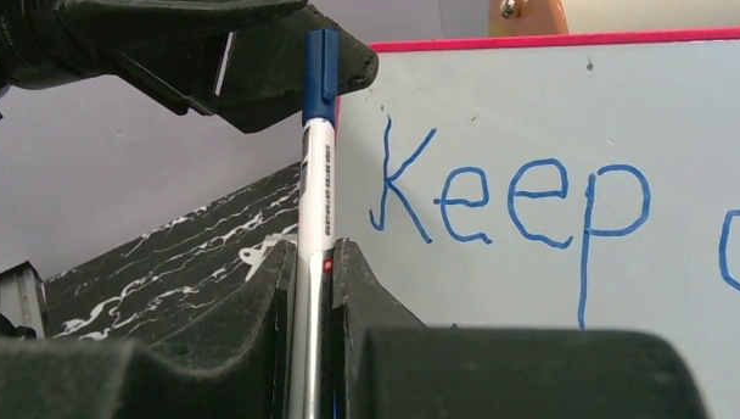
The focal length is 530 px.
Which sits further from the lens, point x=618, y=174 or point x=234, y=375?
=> point x=618, y=174
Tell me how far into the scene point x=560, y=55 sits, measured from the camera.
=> 0.266m
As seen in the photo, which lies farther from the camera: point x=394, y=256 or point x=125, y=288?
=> point x=125, y=288
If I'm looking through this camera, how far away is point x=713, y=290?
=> 0.236m
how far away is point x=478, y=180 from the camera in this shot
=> 0.280m
